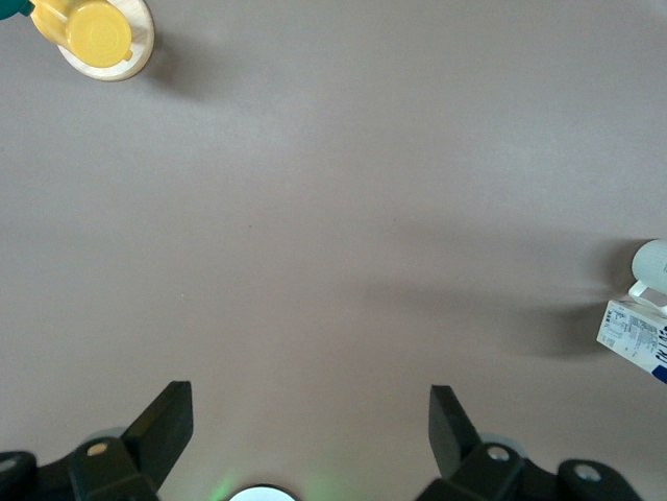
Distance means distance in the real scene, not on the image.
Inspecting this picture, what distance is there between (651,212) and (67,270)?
2.938 ft

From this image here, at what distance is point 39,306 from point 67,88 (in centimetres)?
33.3

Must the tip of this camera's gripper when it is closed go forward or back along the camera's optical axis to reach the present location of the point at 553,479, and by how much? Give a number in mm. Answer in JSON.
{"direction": "back", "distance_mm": 64}

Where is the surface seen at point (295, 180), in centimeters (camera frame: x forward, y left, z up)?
(59.0, 6.0, 10.9)

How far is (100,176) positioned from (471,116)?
54.3 cm

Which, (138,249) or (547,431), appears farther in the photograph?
(547,431)

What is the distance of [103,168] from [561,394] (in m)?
0.804

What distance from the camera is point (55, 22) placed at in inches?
15.93

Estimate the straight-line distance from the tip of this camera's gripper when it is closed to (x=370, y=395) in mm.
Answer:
535

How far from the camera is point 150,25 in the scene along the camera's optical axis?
53.5 cm

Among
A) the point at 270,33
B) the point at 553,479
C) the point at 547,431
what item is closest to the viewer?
the point at 553,479

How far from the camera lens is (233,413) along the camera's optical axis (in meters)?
0.673

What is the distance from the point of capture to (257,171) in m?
0.586

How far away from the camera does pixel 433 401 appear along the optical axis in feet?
0.489

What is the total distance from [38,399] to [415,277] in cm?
65.0

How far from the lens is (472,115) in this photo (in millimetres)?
572

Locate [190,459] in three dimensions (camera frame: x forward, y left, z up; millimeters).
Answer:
(692, 253, -353)

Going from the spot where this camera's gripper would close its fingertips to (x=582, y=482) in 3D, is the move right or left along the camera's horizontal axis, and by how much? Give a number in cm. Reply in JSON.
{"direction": "right", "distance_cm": 6.6}

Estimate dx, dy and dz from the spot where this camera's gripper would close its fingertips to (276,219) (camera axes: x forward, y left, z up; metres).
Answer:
(0.438, 0.079, 0.115)

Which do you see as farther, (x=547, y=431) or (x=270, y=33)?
(x=547, y=431)

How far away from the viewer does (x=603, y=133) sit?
0.579 meters

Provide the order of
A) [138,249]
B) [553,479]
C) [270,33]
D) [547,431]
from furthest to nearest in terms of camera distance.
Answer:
[547,431] → [138,249] → [270,33] → [553,479]

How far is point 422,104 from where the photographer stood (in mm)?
568

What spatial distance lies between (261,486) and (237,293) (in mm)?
353

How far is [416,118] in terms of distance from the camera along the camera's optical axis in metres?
0.572

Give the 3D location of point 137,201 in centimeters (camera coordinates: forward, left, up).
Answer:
(59.4, 29.5, 7.8)
